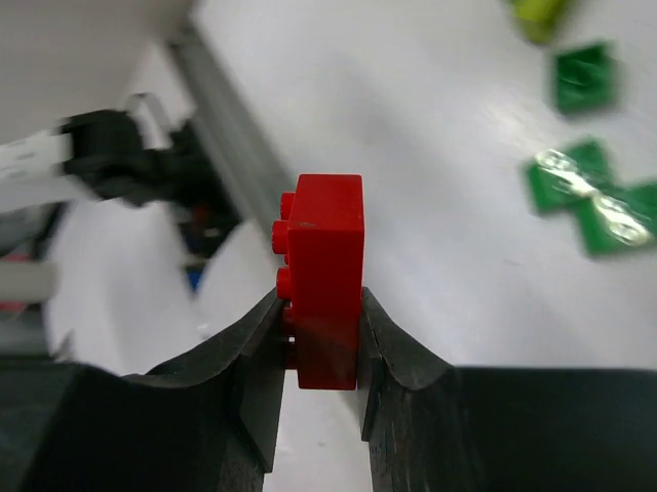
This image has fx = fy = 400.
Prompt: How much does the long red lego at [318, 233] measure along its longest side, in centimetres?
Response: 7.0 cm

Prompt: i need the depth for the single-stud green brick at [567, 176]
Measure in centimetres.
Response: 24.6 cm

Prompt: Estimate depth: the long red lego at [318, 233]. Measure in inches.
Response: 4.0 in

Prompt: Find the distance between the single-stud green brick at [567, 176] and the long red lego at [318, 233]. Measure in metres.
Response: 0.210 m

